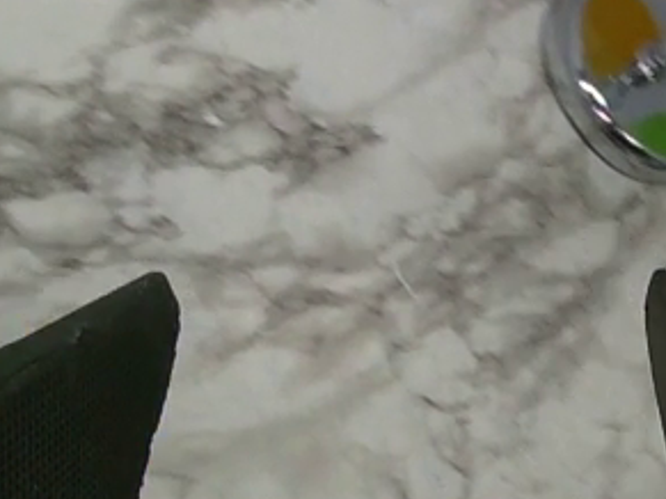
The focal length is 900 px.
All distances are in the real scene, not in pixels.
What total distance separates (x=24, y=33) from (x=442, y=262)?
22.2 centimetres

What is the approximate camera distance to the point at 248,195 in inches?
16.57

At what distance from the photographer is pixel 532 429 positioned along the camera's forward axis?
459 mm

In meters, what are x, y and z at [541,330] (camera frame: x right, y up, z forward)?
(0.113, -0.044, 0.480)

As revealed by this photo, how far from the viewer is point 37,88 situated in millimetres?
390

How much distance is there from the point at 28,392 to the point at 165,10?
351 millimetres

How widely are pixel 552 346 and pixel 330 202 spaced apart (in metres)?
0.147

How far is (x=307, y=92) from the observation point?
0.451 metres

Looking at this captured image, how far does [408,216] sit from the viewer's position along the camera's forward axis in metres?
0.459

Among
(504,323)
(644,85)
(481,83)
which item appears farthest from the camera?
(644,85)

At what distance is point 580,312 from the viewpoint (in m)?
0.495

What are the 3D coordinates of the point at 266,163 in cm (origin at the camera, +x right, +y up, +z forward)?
(-3.0, 4.1, 43.0)

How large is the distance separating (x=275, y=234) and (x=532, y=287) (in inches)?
5.91

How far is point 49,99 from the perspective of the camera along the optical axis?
39.1 cm

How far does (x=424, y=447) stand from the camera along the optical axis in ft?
1.407

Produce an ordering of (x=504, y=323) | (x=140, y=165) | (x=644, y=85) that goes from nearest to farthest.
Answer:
(x=140, y=165)
(x=504, y=323)
(x=644, y=85)

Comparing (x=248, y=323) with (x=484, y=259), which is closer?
(x=248, y=323)

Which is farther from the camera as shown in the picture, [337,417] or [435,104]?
[435,104]

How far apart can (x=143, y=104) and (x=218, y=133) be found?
3.6 cm

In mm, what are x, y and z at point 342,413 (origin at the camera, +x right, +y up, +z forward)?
(5, -73, 414)

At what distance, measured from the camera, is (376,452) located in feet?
1.368

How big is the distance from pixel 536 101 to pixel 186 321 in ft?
0.830
